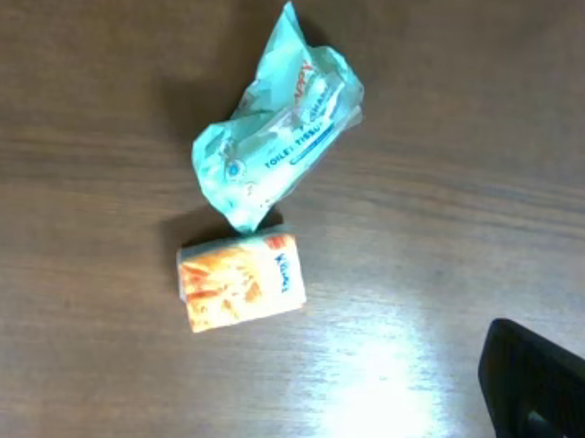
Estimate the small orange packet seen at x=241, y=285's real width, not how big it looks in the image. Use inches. 3.0 in
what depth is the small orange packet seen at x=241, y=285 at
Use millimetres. 333 mm
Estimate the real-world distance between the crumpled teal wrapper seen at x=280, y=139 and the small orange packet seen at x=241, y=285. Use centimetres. 9.9 cm
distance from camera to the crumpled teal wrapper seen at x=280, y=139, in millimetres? 294 mm
